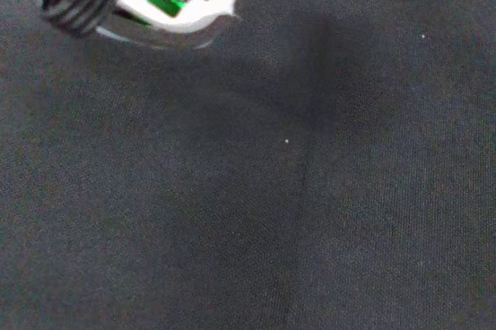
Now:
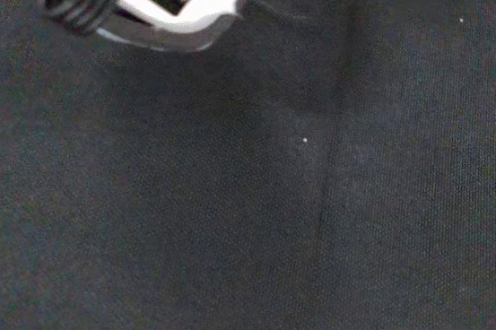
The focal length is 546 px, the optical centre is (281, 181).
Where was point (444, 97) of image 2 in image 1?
[409, 103]
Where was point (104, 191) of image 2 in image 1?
[112, 184]
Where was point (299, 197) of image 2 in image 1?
[279, 189]
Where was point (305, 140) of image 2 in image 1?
[286, 141]
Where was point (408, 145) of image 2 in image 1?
[376, 144]
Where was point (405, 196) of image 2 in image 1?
[374, 188]
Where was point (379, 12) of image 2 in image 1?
[352, 31]
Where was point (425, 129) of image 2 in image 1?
[392, 131]
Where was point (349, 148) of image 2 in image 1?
[324, 147]
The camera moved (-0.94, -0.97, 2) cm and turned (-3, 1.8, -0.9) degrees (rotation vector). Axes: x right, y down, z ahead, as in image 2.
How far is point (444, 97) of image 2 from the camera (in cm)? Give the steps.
Same point in image 1: (409, 103)
Lens distortion: small
Corrected for the turn = (409, 103) rotated by (3, -1.8, 0.9) degrees = (394, 76)
Disparity in x = 394 - 444 = -50 px
Pixels from centre = 394 - 281 = 113 px
Depth = (focal length * move right - pixels from centre * move ahead) / disparity = (546 * (-0.94) - 113 * 2) / (-50) = (-513.24 - 226) / (-50) = -739.24 / (-50) = 14.8 cm
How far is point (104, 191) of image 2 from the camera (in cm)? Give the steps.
Same point in image 1: (112, 184)
Lens distortion: small
Corrected for the turn = (112, 184) rotated by (3, -1.8, 0.9) degrees = (93, 152)
Disparity in y = 152 - 191 = -39 px
Pixels from centre = 152 - 181 = -29 px
Depth = (focal length * move down - pixels from centre * move ahead) / disparity = (546 * (-0.97) - (-29) * 2) / (-39) = (-529.62 - (-58)) / (-39) = -471.62 / (-39) = 12.1 cm
